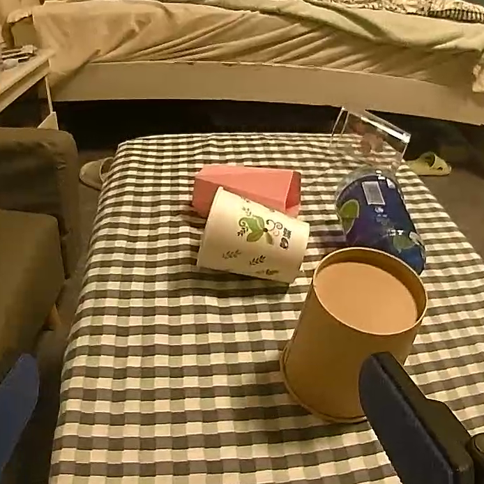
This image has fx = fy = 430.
Prompt: Looking from the camera, where would a wedge on the brown paper cup located at (x=327, y=349) stop it from drifting sideways into the white printed cup located at (x=250, y=239), left or right?
Response: Left

Prompt: Which side of the brown paper cup located at (x=327, y=349), right or left from the camera's view, can a gripper come in from sideways with no risk of bumping the white printed cup located at (x=250, y=239)?
Response: Right

